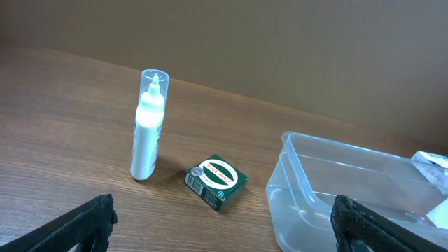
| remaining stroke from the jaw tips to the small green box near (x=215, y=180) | 16 centimeters |
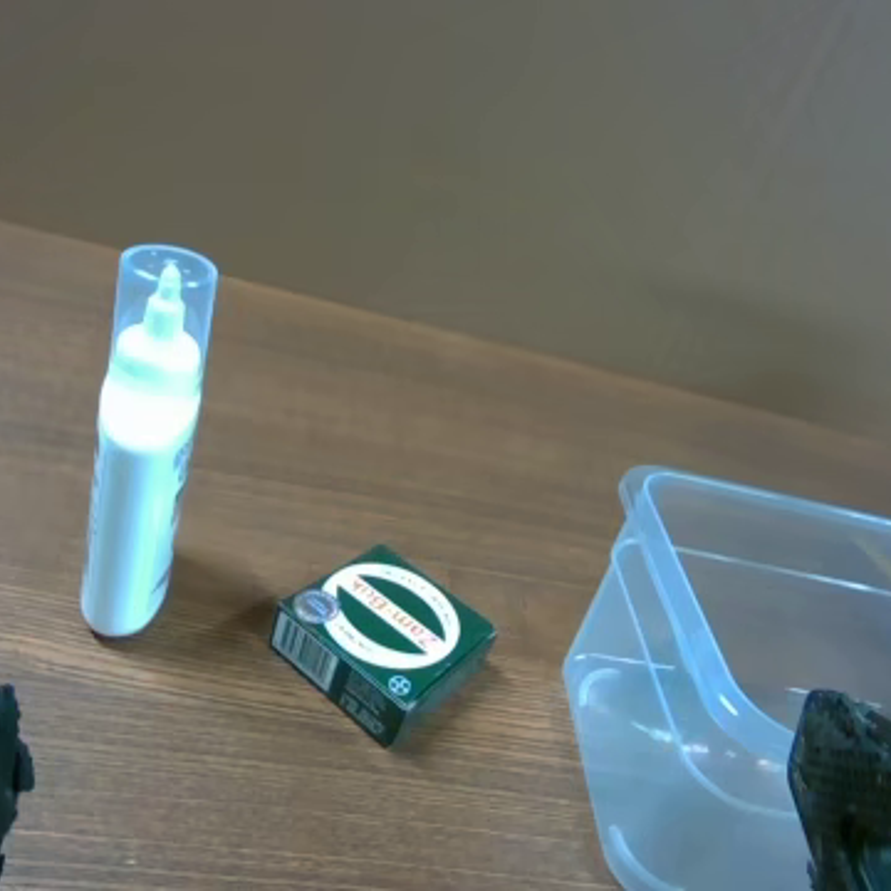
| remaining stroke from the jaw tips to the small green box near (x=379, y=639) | 16 centimeters |
